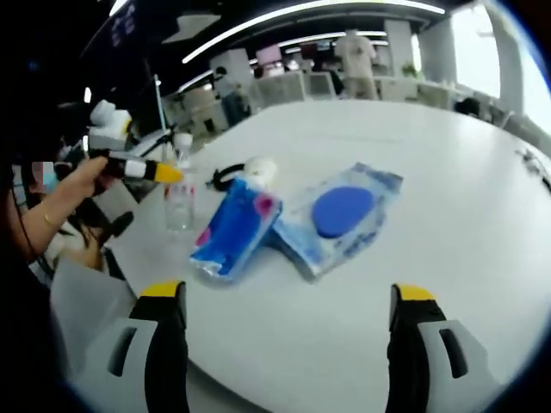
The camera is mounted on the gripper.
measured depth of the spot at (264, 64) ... 273cm
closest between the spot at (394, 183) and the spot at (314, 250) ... The spot at (314, 250)
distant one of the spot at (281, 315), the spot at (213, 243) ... The spot at (213, 243)
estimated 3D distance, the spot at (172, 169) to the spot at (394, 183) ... 35cm
